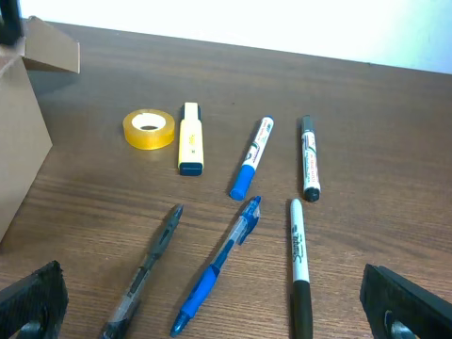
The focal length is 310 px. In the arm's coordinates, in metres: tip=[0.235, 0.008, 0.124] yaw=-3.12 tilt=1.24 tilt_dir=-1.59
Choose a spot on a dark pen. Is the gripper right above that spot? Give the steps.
Dark pen: pixel (118, 324)
Spot straight below the gripper: below the picture
Gap right in the picture ≈ -0.053 m
Gap up in the picture ≈ 0.029 m
Picture right, in the arm's axes = (cos(yaw), sin(yaw)) = (cos(-3.12), sin(-3.12)) = (-1.000, -0.022)
Picture up, in the arm's axes = (-sin(yaw), cos(yaw)) = (0.022, -1.000)
Move = gap right · picture right + gap up · picture up = -0.053 · (-1.000, -0.022) + 0.029 · (0.022, -1.000) = (0.054, -0.028) m
Goal = tip + move = (0.235, 0.008) + (0.054, -0.028) = (0.289, -0.020) m
Distance to move = √(0.054² + (-0.028)²) = 0.061 m
Lined up (within 0.02 m)? 0.061 ≥ 0.02, so no
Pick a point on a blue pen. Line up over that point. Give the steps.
Blue pen: pixel (245, 224)
Spot straight below the gripper: below the picture
Gap right in the picture ≈ 0.038 m
Gap up in the picture ≈ 0.116 m
Picture right, in the arm's axes = (cos(yaw), sin(yaw)) = (cos(-3.12), sin(-3.12)) = (-1.000, -0.022)
Picture up, in the arm's axes = (-sin(yaw), cos(yaw)) = (0.022, -1.000)
Move = gap right · picture right + gap up · picture up = 0.038 · (-1.000, -0.022) + 0.116 · (0.022, -1.000) = (-0.035, -0.117) m
Goal = tip + move = (0.235, 0.008) + (-0.035, -0.117) = (0.200, -0.109) m
Distance to move = √((-0.035)² + (-0.117)²) = 0.122 m
Lined up before moving (within 0.02 m)? 0.122 ≥ 0.02, so no
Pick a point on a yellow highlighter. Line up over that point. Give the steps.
Yellow highlighter: pixel (191, 164)
Spot straight below the gripper: below the picture
Gap right in the picture ≈ -0.014 m
Gap up in the picture ≈ 0.182 m
Picture right, in the arm's axes = (cos(yaw), sin(yaw)) = (cos(-3.12), sin(-3.12)) = (-1.000, -0.022)
Picture up, in the arm's axes = (-sin(yaw), cos(yaw)) = (0.022, -1.000)
Move = gap right · picture right + gap up · picture up = -0.014 · (-1.000, -0.022) + 0.182 · (0.022, -1.000) = (0.018, -0.182) m
Goal = tip + move = (0.235, 0.008) + (0.018, -0.182) = (0.253, -0.174) m
Distance to move = √(0.018² + (-0.182)²) = 0.183 m
Lined up before moving (within 0.02 m)? 0.183 ≥ 0.02, so no
